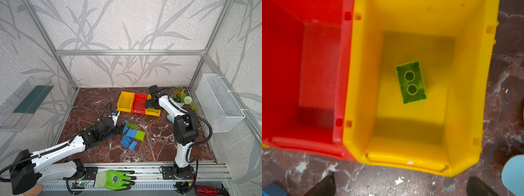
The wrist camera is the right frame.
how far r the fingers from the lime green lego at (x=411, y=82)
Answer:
Looks like 108 mm.
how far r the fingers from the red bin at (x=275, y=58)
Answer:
Looks like 202 mm.
